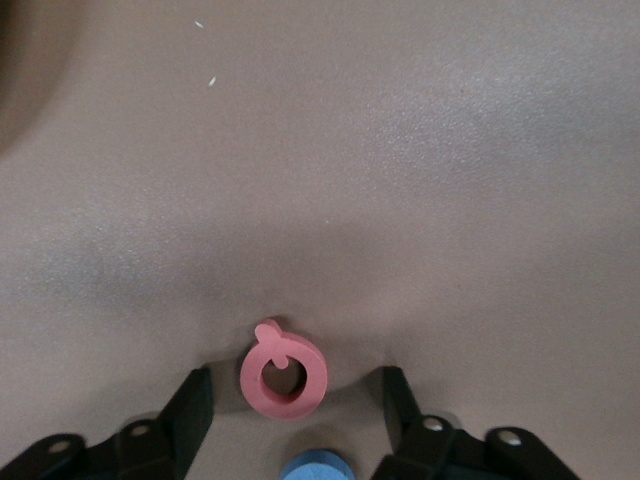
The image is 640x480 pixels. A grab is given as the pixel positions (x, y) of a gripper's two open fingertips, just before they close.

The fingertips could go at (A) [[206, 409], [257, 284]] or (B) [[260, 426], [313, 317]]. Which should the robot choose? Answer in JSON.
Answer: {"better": "B", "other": "slips"}

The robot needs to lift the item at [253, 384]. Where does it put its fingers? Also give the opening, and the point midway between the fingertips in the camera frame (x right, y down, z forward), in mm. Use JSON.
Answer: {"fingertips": [[216, 352], [354, 391]], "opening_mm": 55, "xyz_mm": [-14, 50, 149]}

